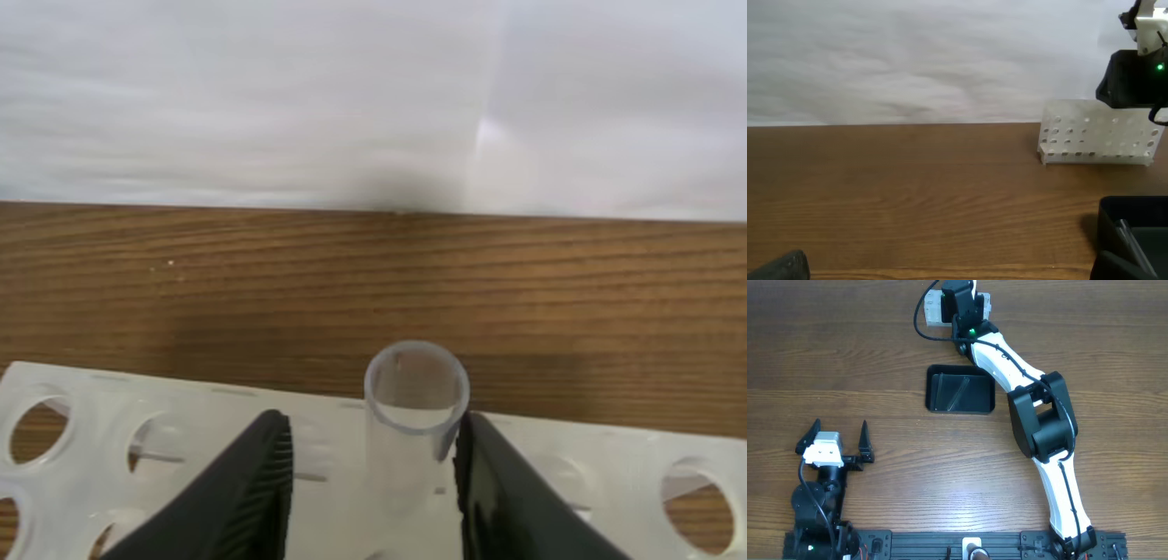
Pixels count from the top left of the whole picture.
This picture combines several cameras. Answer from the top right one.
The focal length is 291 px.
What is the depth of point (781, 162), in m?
0.50
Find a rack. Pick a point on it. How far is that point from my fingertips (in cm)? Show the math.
Where the fingertips would meet: pixel (949, 268), depth ≈ 9.7 cm
Rack: pixel (1100, 134), depth ≈ 45.2 cm
Ahead = object depth − fingertip depth = 45.2 − 9.7 = 35.5 cm
Right of the fingertips ≈ 23.8 cm
Down from the fingertips ≈ -7.9 cm
Total distance = √(ahead² + right² + down²) = √(35.5² + 23.8² + (-7.9)²) = 43.5 cm
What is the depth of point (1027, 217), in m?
0.37
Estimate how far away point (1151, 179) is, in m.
0.44
